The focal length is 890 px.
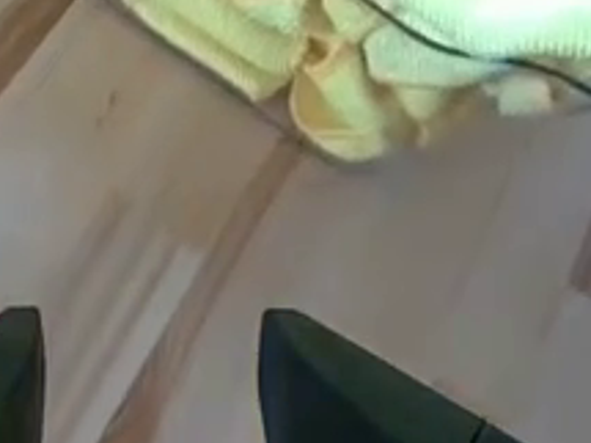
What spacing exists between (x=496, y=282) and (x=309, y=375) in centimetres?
29.3

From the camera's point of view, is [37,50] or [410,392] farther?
[37,50]

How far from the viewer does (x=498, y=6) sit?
0.243 metres

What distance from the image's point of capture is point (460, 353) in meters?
0.354

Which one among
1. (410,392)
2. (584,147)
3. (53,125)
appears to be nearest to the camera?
(410,392)

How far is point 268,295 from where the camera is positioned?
315 mm

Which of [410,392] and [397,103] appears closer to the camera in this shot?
[410,392]

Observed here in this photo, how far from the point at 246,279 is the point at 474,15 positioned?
11.7cm

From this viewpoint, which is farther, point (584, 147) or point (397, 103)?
point (584, 147)

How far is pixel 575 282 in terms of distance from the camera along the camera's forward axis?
395mm

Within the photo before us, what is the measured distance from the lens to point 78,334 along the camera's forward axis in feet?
0.900

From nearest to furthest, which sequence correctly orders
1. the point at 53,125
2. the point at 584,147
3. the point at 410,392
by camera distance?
the point at 410,392 → the point at 53,125 → the point at 584,147

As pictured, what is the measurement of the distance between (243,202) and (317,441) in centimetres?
23.4

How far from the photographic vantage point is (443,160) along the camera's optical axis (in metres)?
0.374

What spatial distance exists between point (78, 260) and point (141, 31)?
0.290ft

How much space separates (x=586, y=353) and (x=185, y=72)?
0.643 feet

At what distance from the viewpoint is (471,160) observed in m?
0.382

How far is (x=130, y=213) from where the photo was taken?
295mm

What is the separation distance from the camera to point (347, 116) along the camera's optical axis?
0.306m

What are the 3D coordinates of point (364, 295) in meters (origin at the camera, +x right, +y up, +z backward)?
(0.023, -0.027, -0.337)

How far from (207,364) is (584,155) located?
0.206 m

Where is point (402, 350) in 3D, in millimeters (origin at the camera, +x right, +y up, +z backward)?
(36, -46, -340)

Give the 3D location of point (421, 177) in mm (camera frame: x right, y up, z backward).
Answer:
(46, 17, -366)
